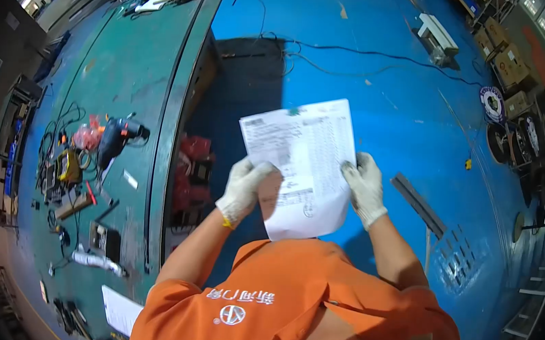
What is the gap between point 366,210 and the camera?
377mm

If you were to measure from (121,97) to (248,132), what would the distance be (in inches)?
29.90

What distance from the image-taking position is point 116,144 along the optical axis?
0.63 meters

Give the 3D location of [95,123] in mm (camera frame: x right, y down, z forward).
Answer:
(-689, -168, 583)

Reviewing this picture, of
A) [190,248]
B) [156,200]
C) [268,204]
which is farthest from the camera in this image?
[156,200]

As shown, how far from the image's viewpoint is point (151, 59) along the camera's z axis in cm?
73.0

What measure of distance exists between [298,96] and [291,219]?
121.9 centimetres

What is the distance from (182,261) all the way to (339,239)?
45.79 inches

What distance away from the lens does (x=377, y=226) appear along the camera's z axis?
0.37 metres

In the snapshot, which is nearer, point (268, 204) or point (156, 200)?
point (268, 204)

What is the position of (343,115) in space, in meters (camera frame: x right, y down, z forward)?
(0.137, -0.105, 0.381)

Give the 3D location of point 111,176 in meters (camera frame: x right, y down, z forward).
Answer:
(-0.615, 0.037, 0.631)

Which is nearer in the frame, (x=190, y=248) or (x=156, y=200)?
(x=190, y=248)

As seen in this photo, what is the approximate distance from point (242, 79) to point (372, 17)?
5.114 feet

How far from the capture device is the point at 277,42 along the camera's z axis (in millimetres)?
1537

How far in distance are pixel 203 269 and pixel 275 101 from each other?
4.445 ft

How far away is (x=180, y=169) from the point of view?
0.97 m

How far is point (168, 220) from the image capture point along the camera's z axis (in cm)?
88.2

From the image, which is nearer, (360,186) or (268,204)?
(360,186)

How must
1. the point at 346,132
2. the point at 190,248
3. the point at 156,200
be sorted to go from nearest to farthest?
the point at 190,248
the point at 346,132
the point at 156,200

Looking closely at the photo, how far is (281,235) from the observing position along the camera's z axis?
47.3cm

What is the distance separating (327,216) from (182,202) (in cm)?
81.8

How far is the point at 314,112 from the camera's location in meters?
0.39
